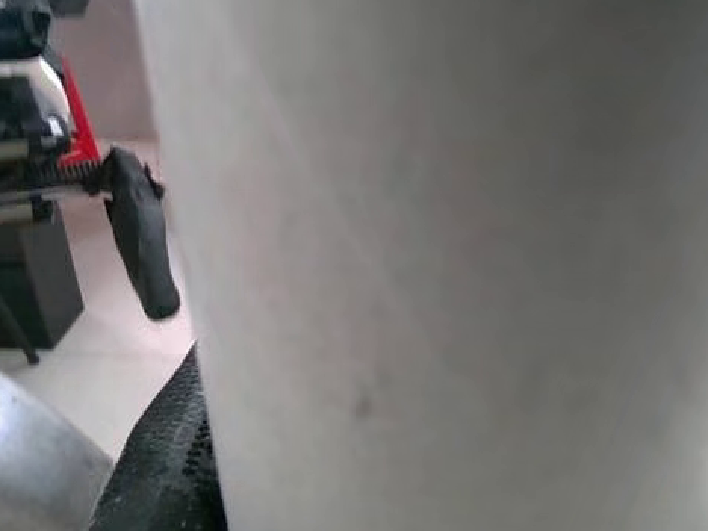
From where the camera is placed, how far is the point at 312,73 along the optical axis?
0.052 m

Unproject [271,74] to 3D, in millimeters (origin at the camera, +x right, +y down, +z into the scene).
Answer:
(-7, -17, 53)

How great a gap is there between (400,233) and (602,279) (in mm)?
18

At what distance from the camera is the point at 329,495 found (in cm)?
6.3

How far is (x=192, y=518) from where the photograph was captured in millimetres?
66

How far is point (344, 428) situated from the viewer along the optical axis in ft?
0.198

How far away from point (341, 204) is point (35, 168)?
0.731 ft

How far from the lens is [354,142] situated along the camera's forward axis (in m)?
0.052

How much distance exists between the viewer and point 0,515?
1.087ft

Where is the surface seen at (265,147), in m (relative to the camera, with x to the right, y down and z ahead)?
(-0.008, -0.011, 0.055)

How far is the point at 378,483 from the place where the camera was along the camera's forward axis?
6.2cm

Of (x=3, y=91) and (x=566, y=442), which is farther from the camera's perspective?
(x=3, y=91)

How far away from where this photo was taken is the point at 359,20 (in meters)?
0.049

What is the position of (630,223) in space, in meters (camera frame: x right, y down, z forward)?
(0.023, -0.004, 0.052)

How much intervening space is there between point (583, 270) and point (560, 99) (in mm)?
15

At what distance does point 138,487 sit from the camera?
0.067 m

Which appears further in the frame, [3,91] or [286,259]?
[3,91]

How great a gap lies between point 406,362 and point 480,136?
0.021 m

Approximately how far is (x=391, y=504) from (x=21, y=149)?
21.2cm

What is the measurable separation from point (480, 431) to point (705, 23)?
0.131 feet

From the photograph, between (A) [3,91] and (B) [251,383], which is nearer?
(B) [251,383]
